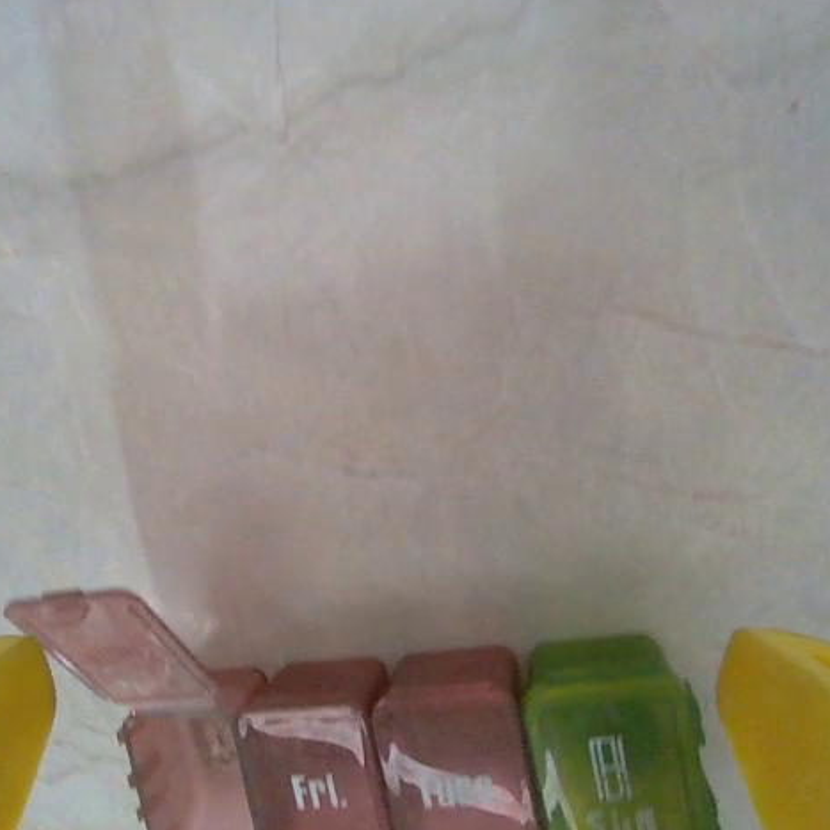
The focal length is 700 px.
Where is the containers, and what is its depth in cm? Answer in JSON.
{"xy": [422, 742], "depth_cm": 13.3}
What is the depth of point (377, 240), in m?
0.14
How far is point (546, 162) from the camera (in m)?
0.13
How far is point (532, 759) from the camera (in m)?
0.13
